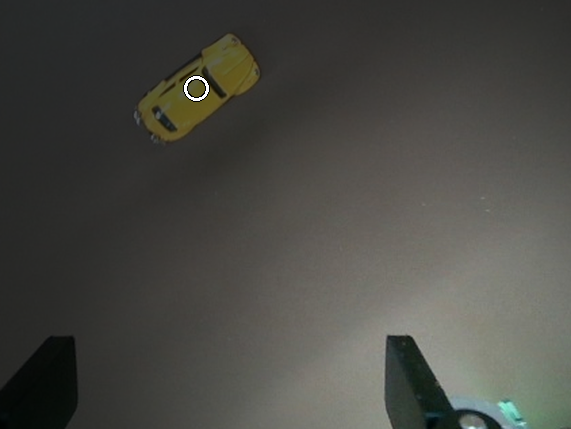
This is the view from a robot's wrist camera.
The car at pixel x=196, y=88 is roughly 4 cm across.
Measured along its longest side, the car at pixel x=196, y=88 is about 11 cm.
